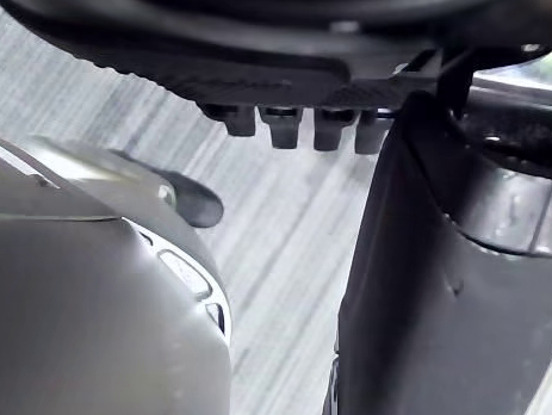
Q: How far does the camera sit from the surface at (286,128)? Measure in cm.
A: 12.4 cm
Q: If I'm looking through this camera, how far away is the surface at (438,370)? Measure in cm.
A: 5.8 cm
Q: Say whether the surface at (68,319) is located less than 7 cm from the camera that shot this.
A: no
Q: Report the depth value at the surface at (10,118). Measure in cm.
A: 54.5 cm
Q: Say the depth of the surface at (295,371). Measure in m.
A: 0.689 m
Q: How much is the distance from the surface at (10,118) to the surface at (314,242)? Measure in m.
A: 0.484 m
